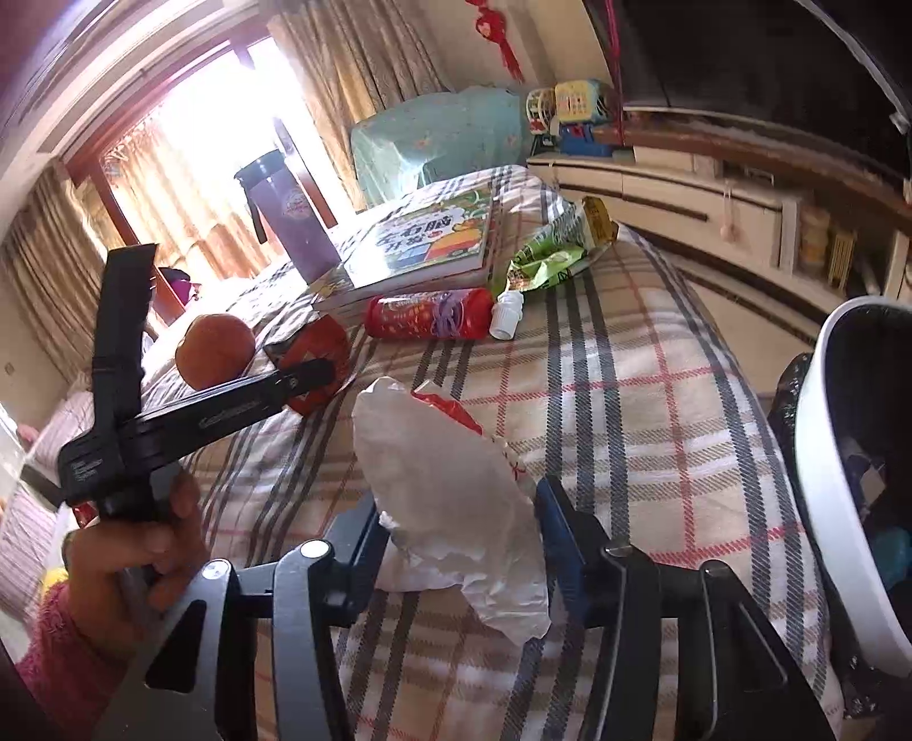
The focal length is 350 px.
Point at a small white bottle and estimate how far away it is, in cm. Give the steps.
Position in the image: (508, 314)
Opposite edges: (496, 339), (517, 289)
Size in the image = √((517 − 496)² + (339 − 289)²) = 54 px
Real size ≈ 3.2 cm
Depth = focal length × real size ÷ size in the image = 350 × 3.2 ÷ 54 = 20.7 cm
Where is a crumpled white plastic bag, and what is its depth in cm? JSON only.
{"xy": [451, 485], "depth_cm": 9.8}
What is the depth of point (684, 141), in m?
0.668
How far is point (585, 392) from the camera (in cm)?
15.1
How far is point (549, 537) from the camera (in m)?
0.094
